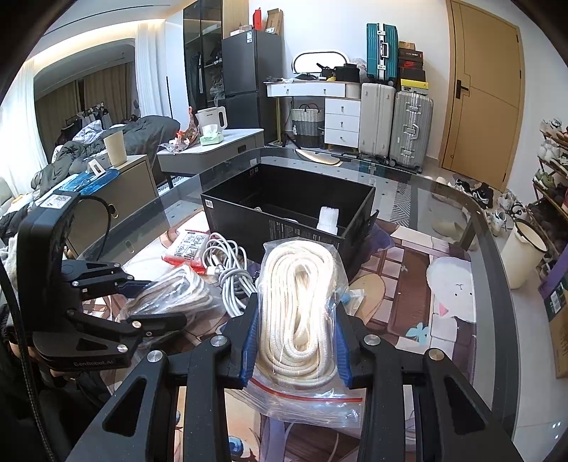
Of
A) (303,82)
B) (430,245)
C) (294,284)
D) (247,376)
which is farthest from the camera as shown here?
(303,82)

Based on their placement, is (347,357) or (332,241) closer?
(347,357)

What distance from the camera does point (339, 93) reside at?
5.197 feet

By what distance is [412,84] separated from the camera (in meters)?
1.283

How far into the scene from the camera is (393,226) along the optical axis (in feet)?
1.012

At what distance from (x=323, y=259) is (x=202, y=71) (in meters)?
3.157

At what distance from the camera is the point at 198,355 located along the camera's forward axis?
0.066 metres

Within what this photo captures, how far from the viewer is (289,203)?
0.323m

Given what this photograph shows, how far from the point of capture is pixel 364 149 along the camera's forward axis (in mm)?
1830

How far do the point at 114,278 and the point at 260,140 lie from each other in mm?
1419

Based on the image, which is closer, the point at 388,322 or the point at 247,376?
the point at 247,376

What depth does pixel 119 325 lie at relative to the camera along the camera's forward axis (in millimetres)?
118

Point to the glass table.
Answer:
[462,220]

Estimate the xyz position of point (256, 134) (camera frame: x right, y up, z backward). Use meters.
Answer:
(-0.256, 0.753, -1.310)

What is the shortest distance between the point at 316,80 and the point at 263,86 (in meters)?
0.604

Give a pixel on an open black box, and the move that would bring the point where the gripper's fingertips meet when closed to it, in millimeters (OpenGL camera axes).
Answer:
(284,220), offset (-10, 59, -63)

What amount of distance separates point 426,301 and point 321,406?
0.179m

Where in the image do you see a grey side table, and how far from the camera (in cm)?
(213, 149), 104.6 cm

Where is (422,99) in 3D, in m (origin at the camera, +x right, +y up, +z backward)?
(1.044, 1.201, -1.251)

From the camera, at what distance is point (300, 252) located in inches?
5.14
